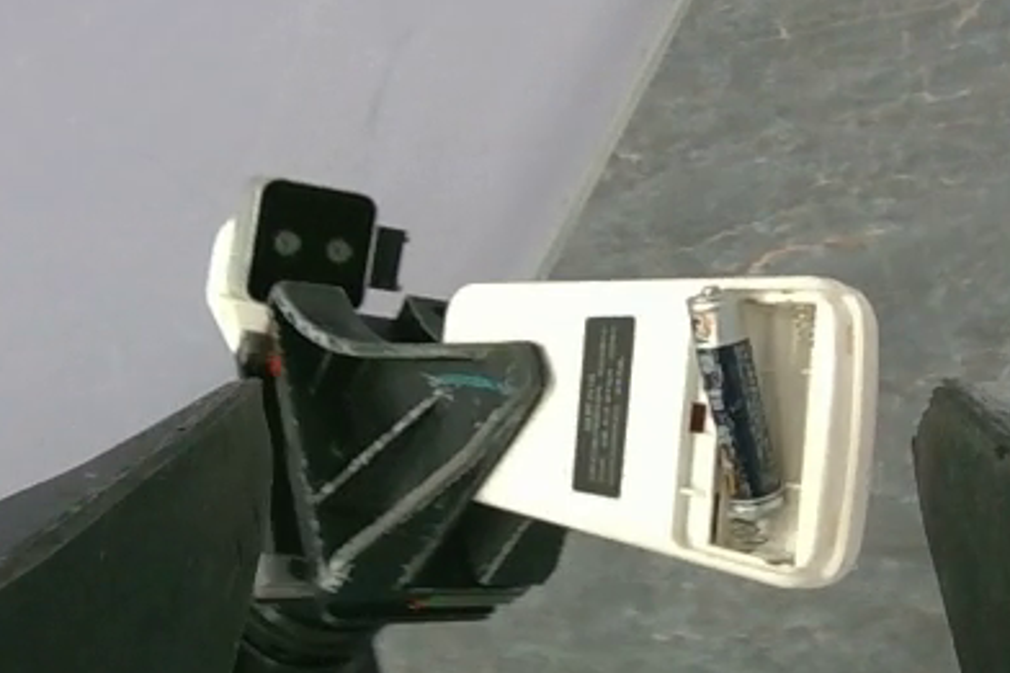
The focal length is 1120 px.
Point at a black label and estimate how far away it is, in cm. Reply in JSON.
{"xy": [606, 344], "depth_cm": 23.3}
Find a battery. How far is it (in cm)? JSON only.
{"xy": [720, 331], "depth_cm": 20.5}
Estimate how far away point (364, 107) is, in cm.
78.1
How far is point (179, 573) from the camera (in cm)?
11.4
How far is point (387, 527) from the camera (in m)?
0.262
